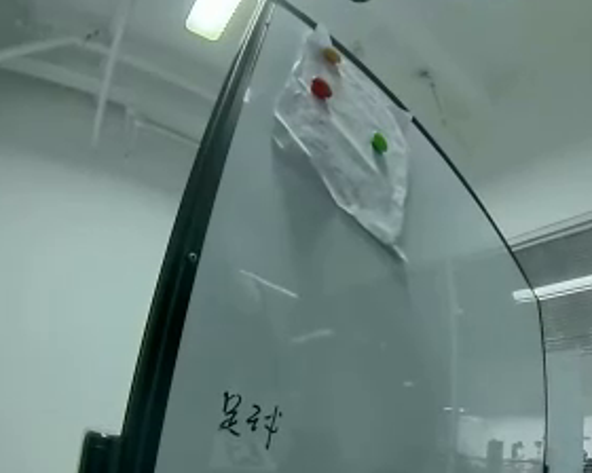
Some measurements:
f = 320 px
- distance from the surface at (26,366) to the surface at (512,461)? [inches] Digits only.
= 86
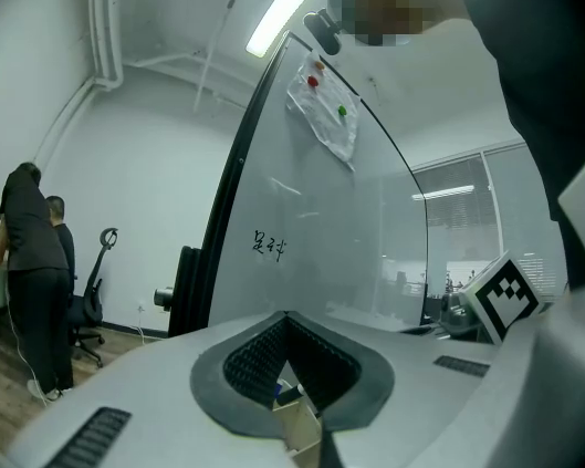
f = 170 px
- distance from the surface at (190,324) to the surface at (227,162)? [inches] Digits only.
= 7
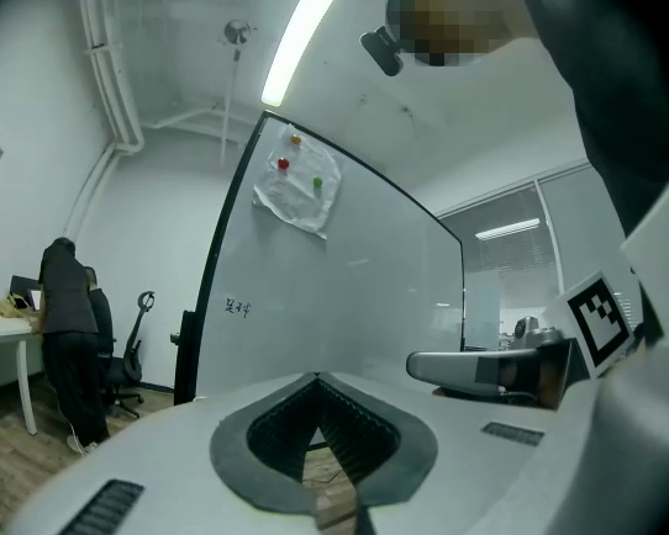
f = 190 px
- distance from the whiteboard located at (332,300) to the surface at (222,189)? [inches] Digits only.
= 97
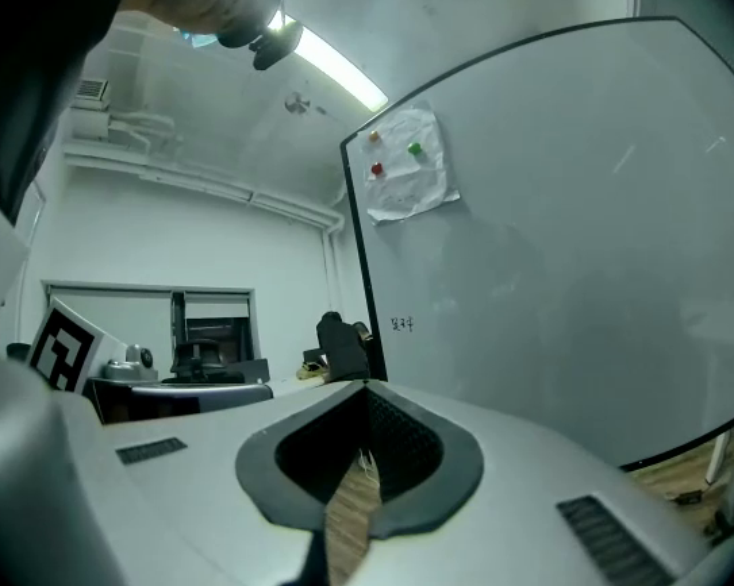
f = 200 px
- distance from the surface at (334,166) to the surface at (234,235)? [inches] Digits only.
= 68
